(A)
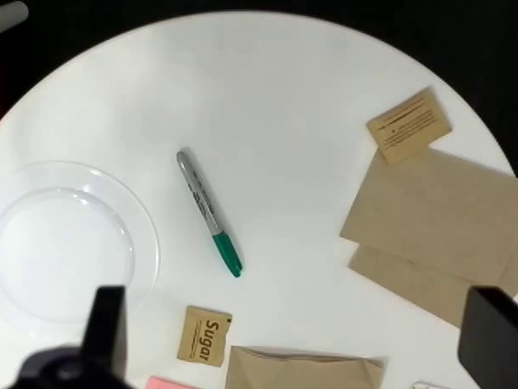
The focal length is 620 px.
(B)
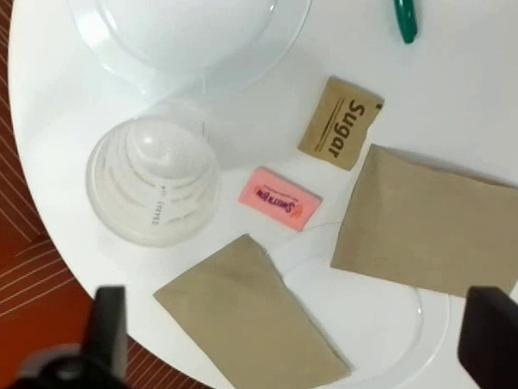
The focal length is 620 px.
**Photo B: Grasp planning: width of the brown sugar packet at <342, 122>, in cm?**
Approx. 4.5 cm

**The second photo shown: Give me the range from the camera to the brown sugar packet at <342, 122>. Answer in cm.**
Approx. 49.4 cm

